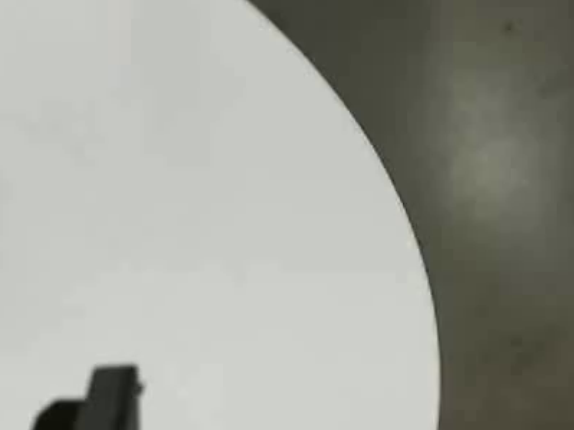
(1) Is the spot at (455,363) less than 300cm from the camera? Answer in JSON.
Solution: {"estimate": true}
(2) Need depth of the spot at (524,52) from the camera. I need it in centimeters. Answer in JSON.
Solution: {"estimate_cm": 148}
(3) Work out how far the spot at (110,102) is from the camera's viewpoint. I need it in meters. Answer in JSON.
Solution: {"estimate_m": 0.62}
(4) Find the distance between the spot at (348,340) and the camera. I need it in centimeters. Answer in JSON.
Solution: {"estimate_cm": 74}
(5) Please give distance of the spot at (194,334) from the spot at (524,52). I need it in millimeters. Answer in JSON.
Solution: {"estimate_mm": 910}
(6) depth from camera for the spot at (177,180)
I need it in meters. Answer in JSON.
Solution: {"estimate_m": 0.66}
